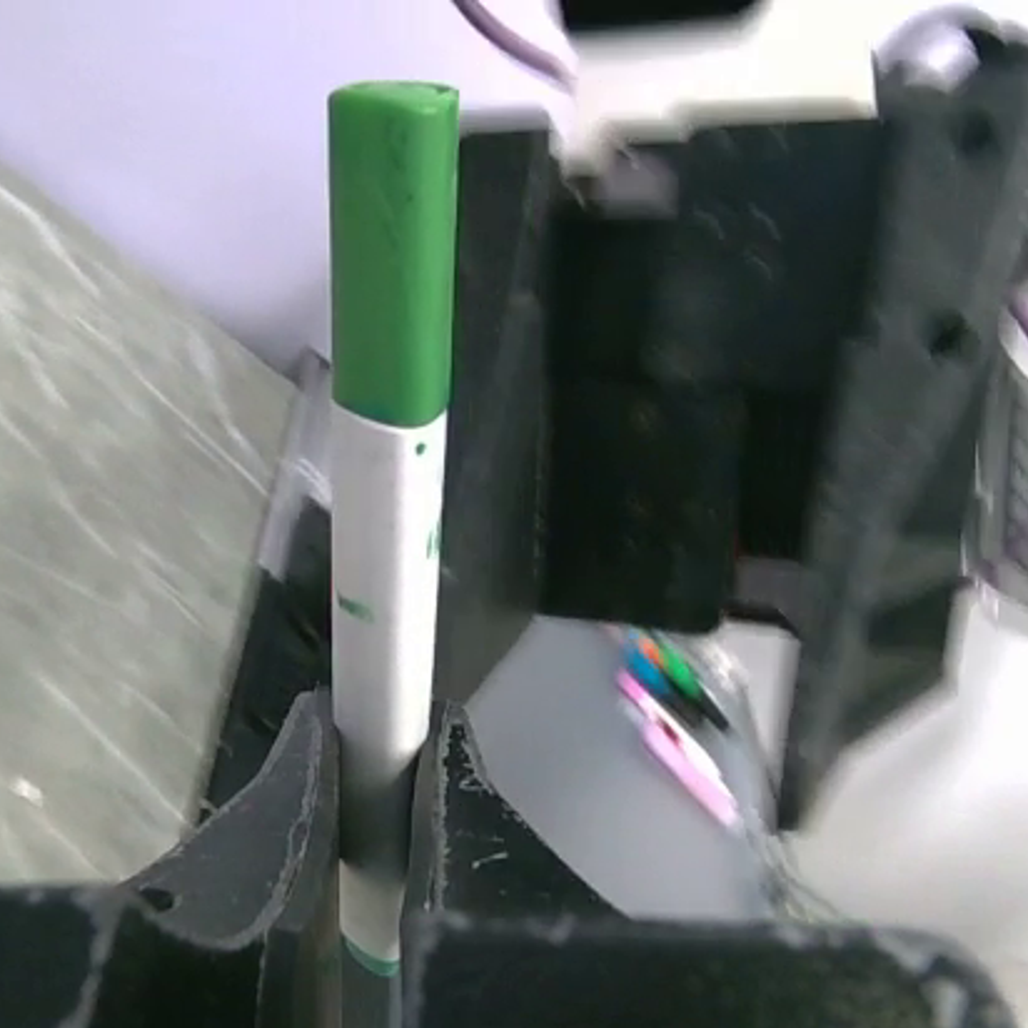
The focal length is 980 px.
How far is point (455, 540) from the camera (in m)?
0.153
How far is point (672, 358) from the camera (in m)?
0.187
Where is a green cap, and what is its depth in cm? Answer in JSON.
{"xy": [392, 130], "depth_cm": 8.4}
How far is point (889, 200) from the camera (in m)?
0.157
